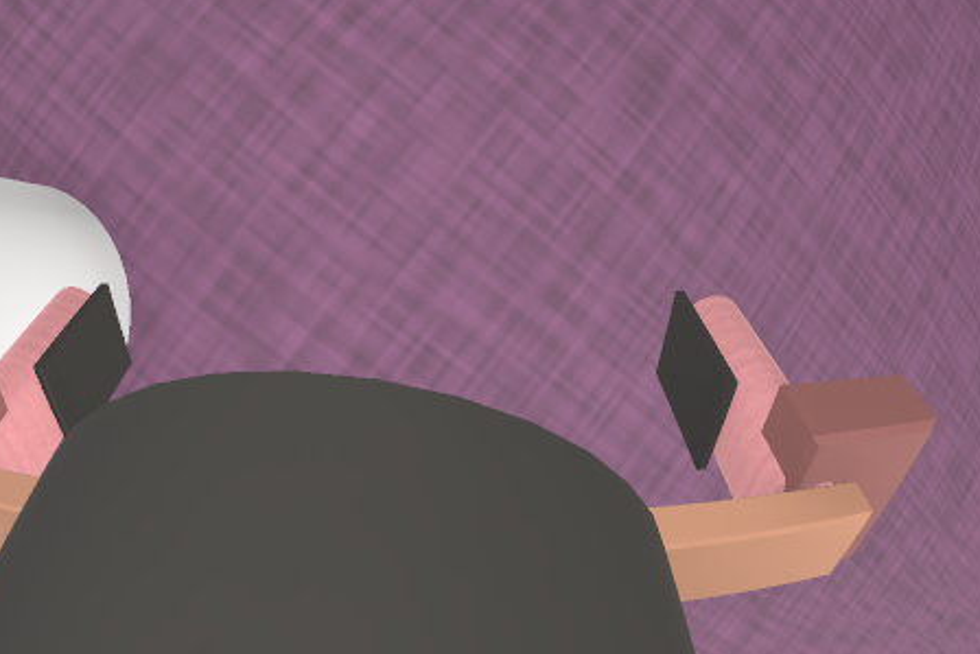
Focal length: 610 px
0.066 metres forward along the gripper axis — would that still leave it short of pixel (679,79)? yes
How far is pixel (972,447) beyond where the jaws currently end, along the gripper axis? For the fingertips to be even with pixel (972,447), the arm must advance 0.087 metres.
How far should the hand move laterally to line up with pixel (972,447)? To line the gripper up with pixel (972,447), it needs to move 0.313 metres right.
